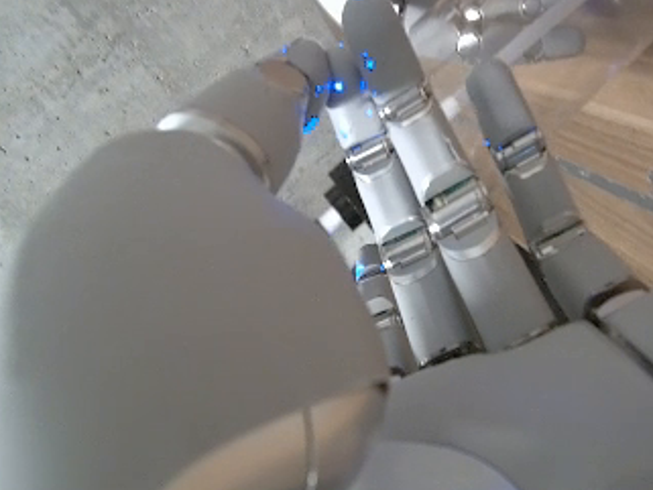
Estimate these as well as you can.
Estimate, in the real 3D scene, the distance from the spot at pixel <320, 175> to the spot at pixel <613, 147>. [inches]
~23.4in
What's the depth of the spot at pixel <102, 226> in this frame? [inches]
The depth is 2.2in.
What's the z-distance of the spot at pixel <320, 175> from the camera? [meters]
Depth: 0.859m.
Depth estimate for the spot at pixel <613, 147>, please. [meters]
Estimated at 0.307m.
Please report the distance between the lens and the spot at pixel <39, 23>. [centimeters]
Estimated at 65.5cm.
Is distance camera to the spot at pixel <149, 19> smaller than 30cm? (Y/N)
N
